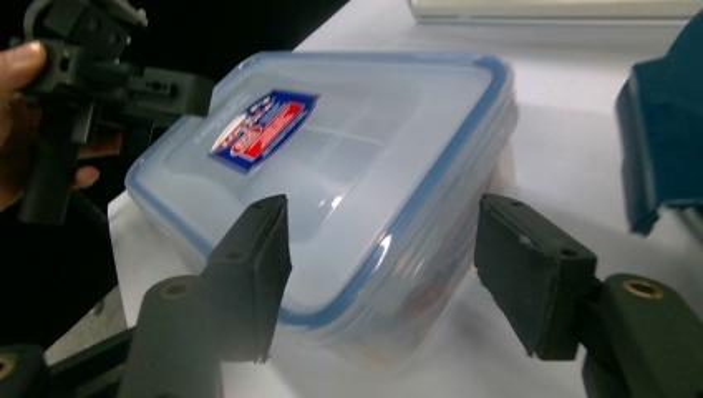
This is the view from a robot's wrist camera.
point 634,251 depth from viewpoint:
5.2 inches.
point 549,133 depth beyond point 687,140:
3.9 inches.
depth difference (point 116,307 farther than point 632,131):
60.3 inches.
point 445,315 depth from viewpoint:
5.9 inches.
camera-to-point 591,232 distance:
5.6 inches.
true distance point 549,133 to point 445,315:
4.2 inches.
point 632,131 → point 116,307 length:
77.7 inches.
